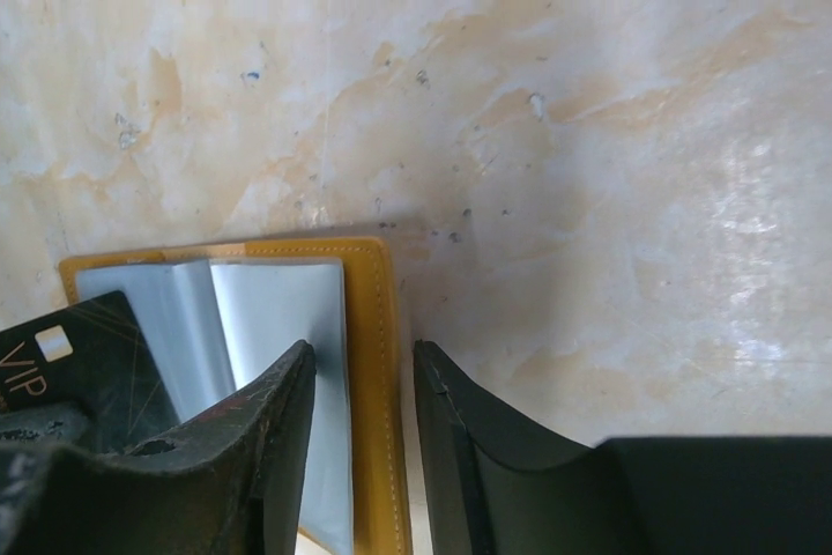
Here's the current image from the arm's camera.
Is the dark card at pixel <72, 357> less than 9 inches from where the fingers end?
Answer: yes
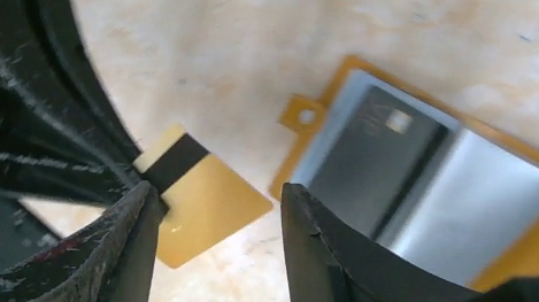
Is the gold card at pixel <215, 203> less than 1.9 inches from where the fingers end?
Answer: no
